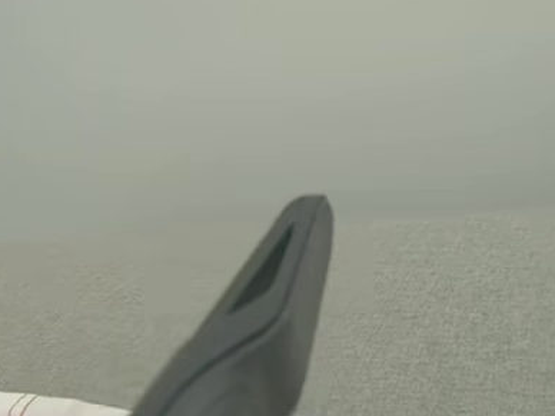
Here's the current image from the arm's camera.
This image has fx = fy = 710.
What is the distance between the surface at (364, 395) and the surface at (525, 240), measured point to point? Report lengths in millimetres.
roughly 141 mm
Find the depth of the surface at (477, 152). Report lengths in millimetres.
roughly 712 mm
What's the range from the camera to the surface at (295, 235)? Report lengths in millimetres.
roughly 99 mm
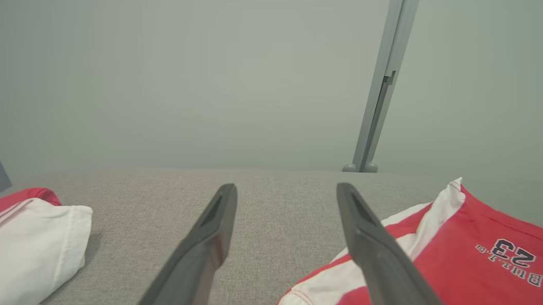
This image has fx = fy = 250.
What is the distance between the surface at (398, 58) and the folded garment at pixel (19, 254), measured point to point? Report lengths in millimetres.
roughly 737 mm
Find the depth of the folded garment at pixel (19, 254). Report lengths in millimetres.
roughly 185 mm
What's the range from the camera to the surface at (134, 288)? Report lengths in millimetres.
roughly 201 mm
